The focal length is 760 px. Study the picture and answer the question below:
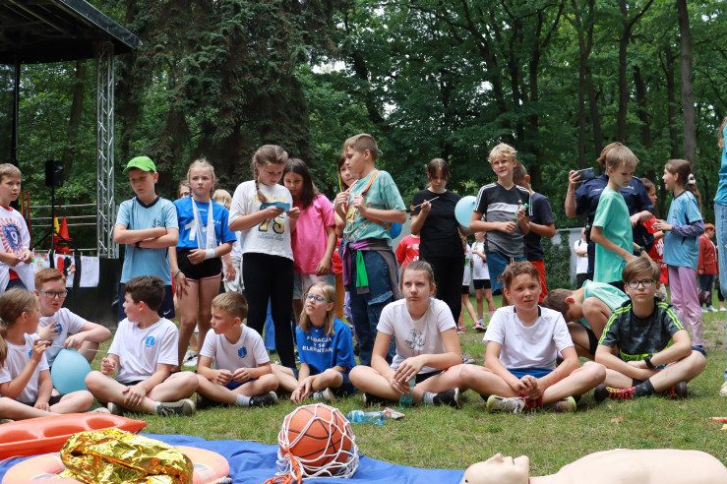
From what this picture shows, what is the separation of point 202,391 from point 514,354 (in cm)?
211

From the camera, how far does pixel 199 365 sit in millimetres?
5330

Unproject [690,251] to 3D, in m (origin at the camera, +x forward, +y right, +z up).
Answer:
(6.61, 2.86, -0.08)

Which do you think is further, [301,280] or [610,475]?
[301,280]

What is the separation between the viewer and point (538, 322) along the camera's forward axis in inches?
194

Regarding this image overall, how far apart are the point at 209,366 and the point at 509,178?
298 cm

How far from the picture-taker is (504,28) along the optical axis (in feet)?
79.3

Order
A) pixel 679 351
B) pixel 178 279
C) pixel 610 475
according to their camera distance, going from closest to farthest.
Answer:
1. pixel 610 475
2. pixel 679 351
3. pixel 178 279

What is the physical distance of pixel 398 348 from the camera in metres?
5.05

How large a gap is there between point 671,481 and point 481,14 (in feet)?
74.5

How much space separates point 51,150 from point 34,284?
18.6 meters

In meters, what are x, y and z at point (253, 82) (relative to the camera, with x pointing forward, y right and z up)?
(17.80, -2.57, 3.74)

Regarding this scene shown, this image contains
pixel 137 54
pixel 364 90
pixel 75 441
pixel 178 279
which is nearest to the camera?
pixel 75 441

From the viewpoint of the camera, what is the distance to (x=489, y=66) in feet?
77.7

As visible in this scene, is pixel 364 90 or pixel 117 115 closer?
pixel 117 115

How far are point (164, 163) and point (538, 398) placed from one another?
1448cm

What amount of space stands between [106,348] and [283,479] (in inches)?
229

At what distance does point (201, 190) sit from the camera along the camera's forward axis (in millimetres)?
6376

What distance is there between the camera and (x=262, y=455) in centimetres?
367

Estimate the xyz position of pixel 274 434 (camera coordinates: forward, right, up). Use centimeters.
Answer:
(422, -49, -106)

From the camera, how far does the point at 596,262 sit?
19.2 ft

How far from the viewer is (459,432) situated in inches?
159

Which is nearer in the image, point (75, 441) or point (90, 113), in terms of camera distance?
point (75, 441)
